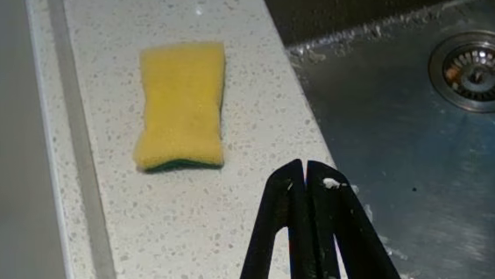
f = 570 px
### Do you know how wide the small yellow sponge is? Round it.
It measures about 5cm.

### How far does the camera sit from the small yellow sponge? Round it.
It's 39cm away.

